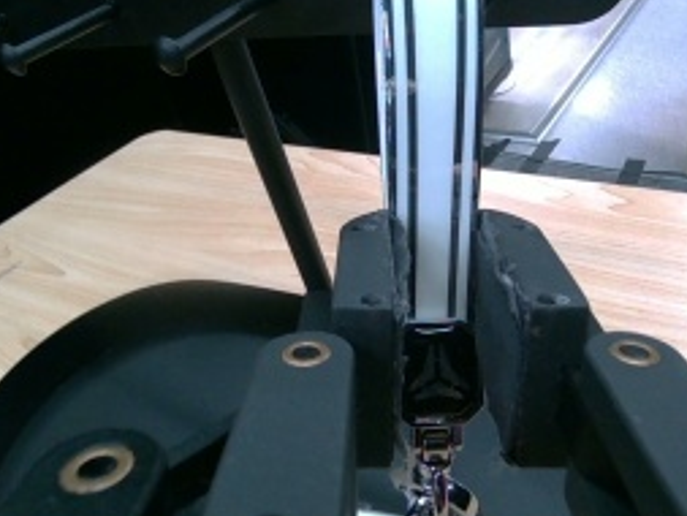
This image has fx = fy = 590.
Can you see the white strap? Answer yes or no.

Yes

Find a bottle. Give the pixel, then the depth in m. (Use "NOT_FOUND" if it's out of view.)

NOT_FOUND

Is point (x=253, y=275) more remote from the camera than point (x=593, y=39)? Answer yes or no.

No

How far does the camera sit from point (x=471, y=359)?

0.096 metres

